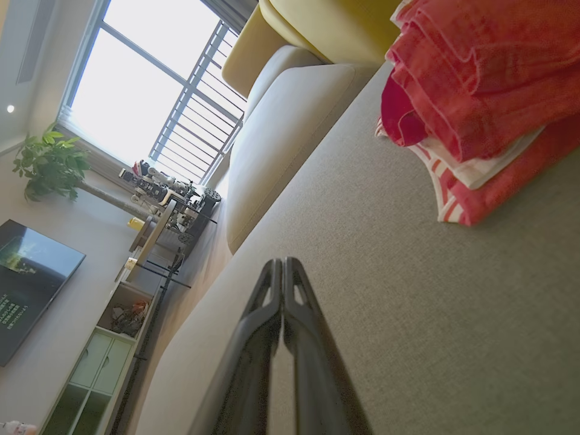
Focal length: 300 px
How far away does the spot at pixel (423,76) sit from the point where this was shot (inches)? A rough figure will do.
roughly 7 in
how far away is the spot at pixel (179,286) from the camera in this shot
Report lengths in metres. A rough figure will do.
roughly 2.71 m
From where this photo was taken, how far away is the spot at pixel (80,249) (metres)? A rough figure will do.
roughly 2.85 m
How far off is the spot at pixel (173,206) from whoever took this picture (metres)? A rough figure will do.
roughly 2.59 m
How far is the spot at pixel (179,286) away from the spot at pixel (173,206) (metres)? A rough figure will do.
roughly 0.75 m
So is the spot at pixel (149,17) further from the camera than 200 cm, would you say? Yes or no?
yes
